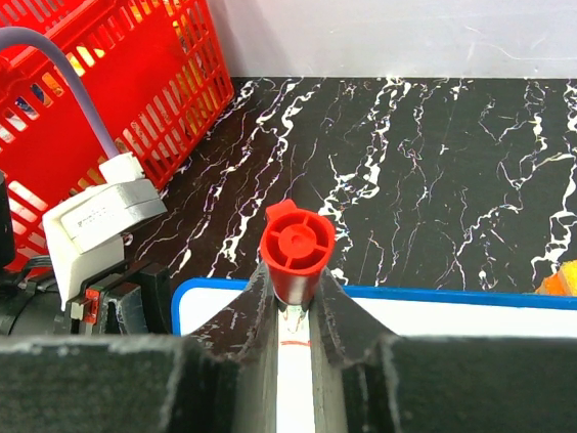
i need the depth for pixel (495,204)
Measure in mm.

391 millimeters

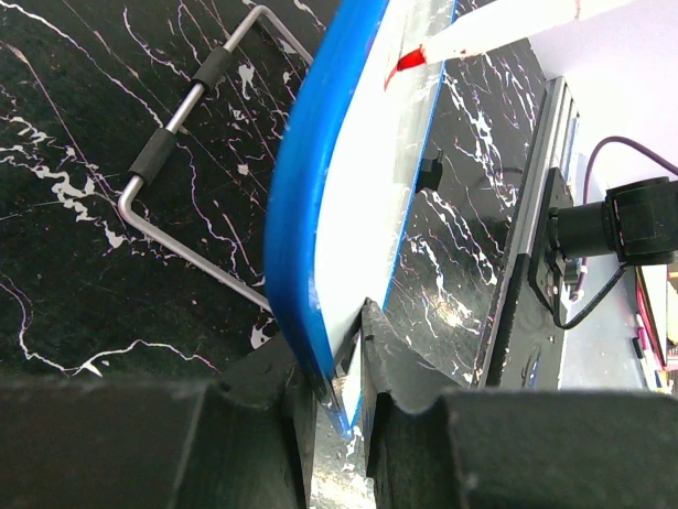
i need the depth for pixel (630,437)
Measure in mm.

32 millimeters

